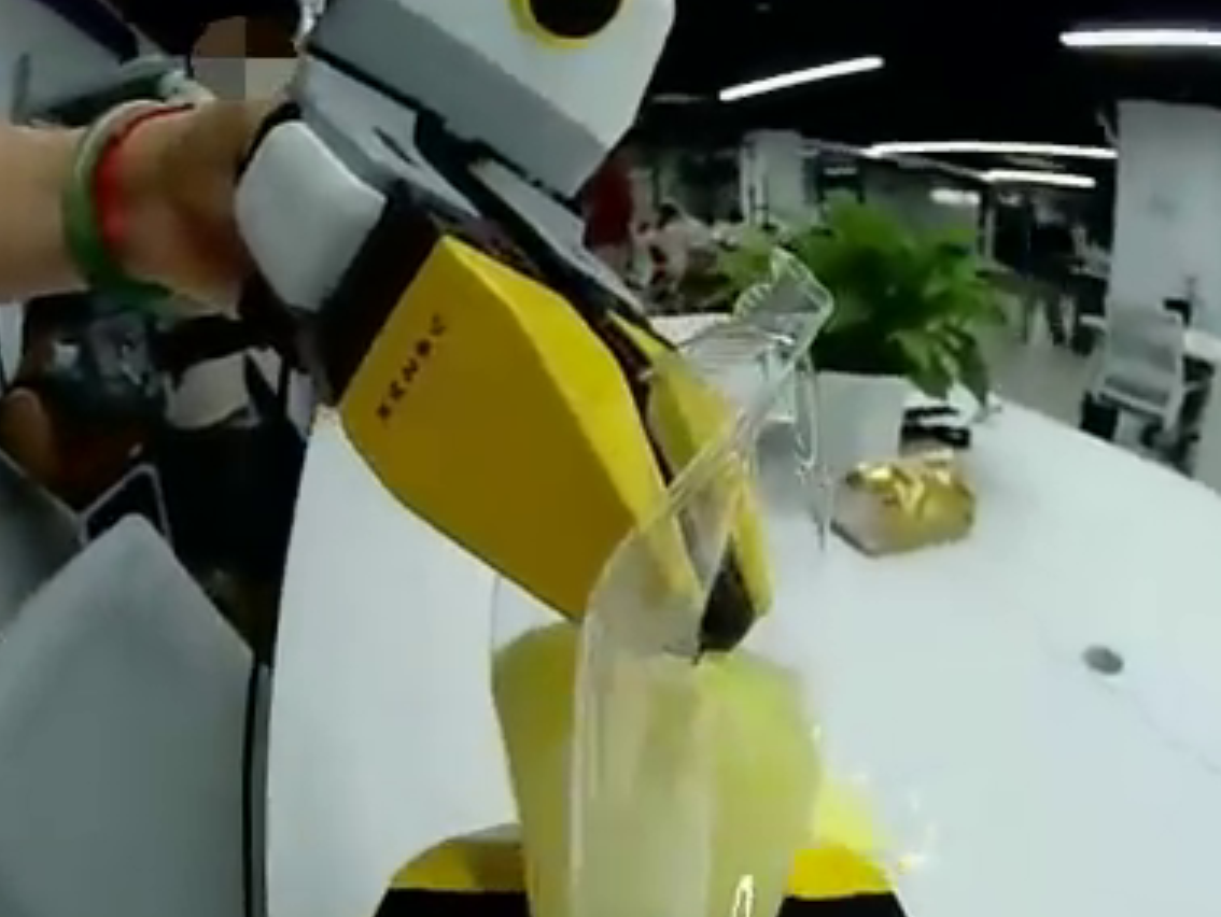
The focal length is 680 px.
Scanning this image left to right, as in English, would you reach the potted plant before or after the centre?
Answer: after
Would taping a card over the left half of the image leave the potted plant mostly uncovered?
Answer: yes
